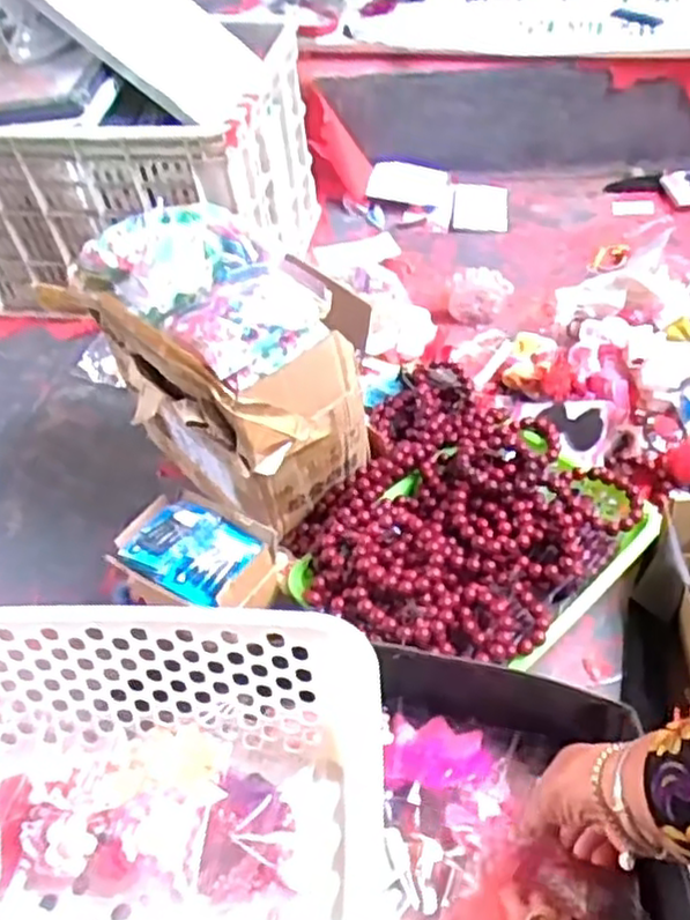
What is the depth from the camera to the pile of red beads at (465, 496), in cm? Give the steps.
Edge pixels: (371, 410), (608, 562)
Physical span across the view ≈ 29.6 cm
Span in pixels = √((608 − 371)² + (562 − 410)²) = 282 px
Focal length ≈ 810 px
Depth = focal length × physical span ÷ span in pixels = 810 × 29.6 ÷ 282 = 85.0 cm
